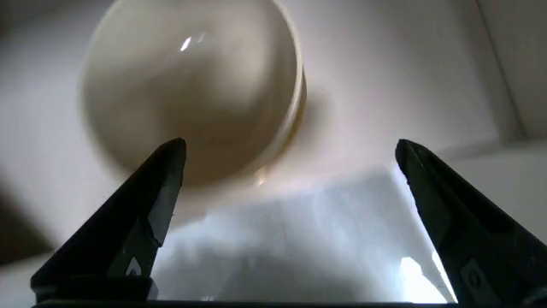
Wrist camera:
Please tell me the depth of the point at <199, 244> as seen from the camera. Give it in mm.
About 658 mm.
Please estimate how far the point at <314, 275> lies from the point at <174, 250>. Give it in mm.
That's roughly 336 mm.
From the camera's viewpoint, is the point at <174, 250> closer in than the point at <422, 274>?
No
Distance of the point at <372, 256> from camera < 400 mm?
No
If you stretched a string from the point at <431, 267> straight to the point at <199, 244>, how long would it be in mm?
I get 502 mm.
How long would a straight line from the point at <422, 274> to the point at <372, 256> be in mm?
I get 102 mm.
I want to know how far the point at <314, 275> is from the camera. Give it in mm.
Close to 603 mm.
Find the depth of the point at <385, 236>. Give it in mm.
Roughly 575 mm.
